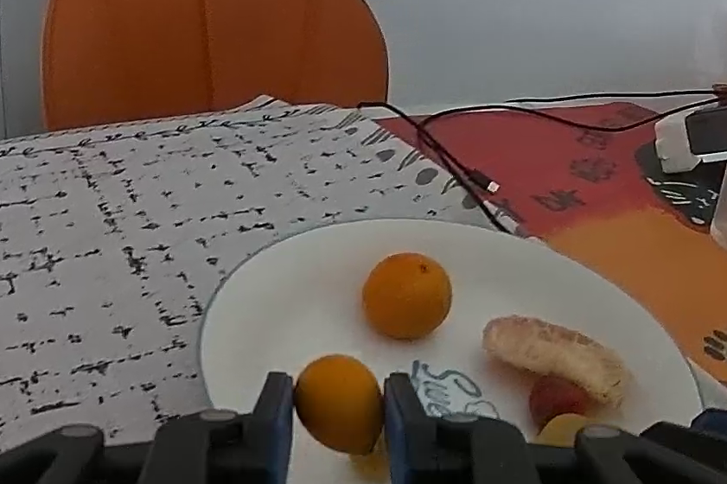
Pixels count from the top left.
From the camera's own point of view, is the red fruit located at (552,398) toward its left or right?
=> Right
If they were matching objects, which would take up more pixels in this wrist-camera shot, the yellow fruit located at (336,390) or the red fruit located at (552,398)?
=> The yellow fruit
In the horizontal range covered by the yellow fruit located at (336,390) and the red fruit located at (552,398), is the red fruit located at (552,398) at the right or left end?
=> Right
